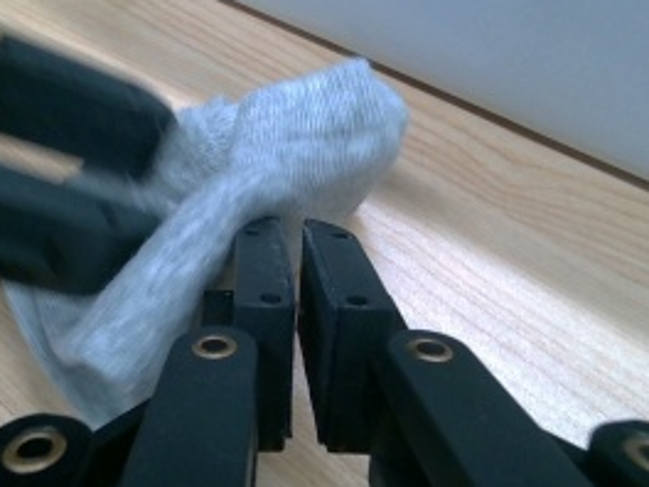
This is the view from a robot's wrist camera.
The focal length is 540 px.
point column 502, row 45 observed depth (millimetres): 148
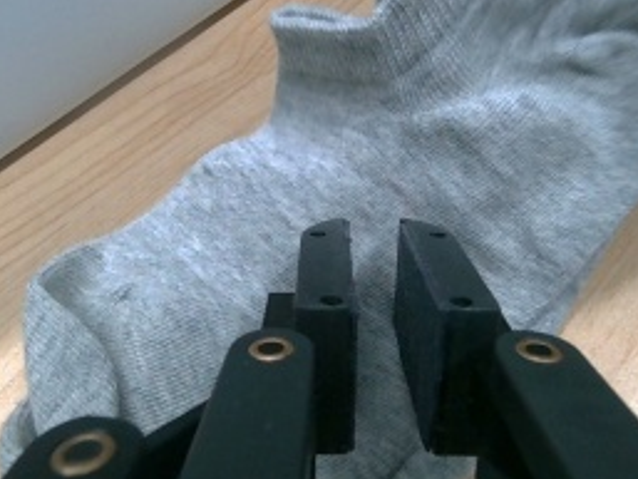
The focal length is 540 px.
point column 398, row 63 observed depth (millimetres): 120
